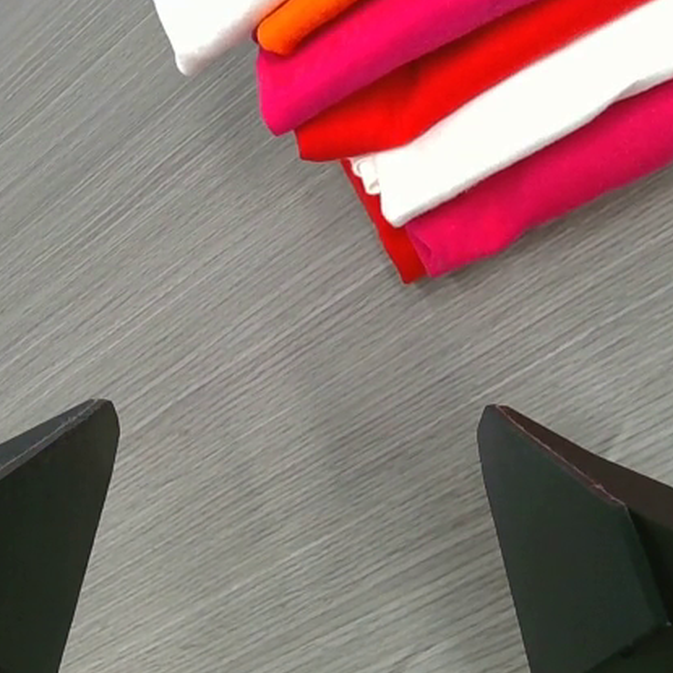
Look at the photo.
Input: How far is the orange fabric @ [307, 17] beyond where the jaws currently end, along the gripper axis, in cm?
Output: The approach depth from the fingertips to the orange fabric @ [307, 17] is about 9.3 centimetres.
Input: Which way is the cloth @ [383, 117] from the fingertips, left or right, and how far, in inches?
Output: I need to move sideways to line up with the cloth @ [383, 117], and the move is 1.0 inches right.
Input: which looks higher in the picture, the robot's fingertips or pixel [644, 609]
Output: The robot's fingertips are higher in the picture.
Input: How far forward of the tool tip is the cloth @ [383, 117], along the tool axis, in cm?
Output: Projected onto the approach axis, the distance from the fingertips to the cloth @ [383, 117] comes to 9.1 centimetres.
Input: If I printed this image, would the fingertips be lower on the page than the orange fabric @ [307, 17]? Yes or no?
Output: Yes.
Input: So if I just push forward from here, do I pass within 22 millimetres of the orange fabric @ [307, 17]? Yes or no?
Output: No
